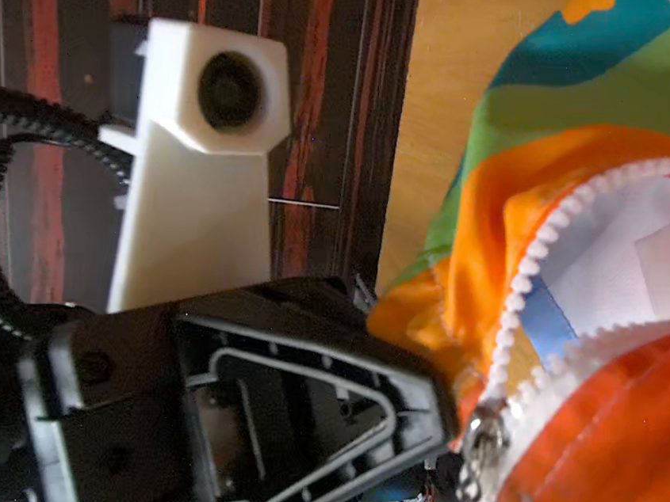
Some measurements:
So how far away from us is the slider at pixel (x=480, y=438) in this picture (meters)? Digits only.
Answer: 0.102
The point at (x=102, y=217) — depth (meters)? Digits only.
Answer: 0.653
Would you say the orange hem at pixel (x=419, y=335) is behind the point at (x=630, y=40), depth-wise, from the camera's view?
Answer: no
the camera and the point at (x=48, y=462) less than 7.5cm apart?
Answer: no
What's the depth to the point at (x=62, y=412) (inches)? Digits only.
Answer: 5.9
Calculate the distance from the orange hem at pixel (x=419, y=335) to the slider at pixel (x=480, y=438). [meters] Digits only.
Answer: 0.027
